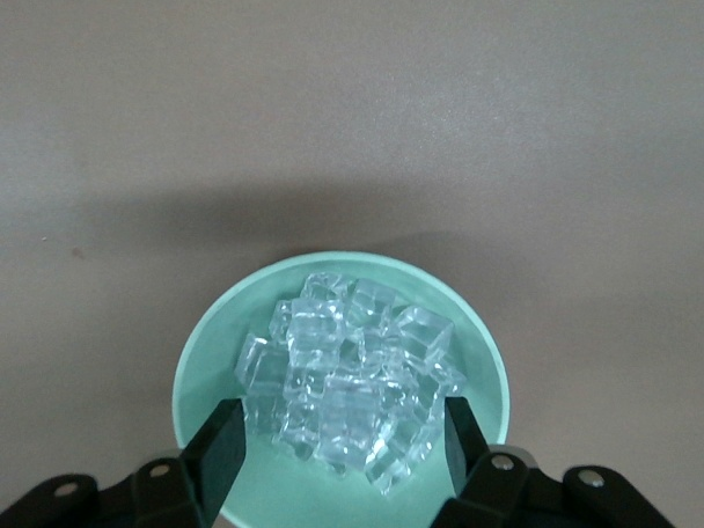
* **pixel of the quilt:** not visible
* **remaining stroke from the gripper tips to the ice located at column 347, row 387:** 0.043 m
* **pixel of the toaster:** no toaster in this image
